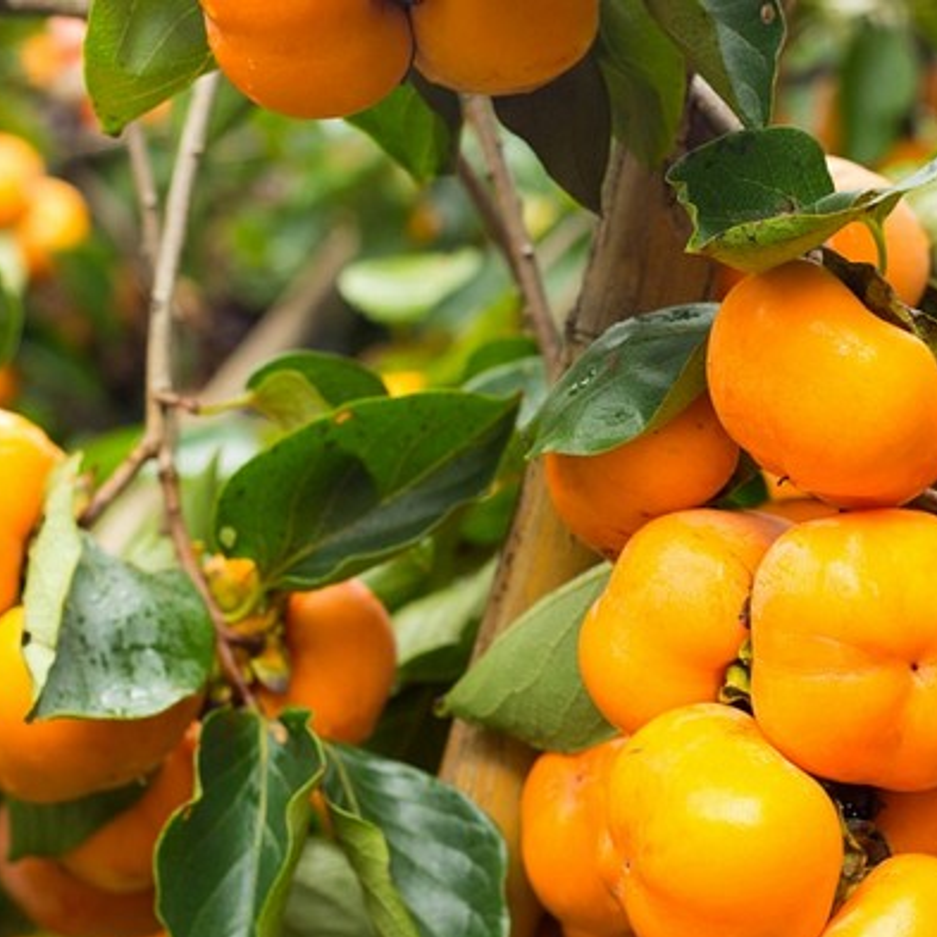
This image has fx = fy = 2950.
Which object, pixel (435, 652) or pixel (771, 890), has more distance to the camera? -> pixel (435, 652)
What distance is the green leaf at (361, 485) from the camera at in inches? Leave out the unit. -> 33
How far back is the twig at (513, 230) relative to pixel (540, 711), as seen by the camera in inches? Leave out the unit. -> 5
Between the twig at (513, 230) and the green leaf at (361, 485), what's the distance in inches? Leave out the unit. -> 5
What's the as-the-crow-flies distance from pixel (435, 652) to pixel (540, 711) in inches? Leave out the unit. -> 4
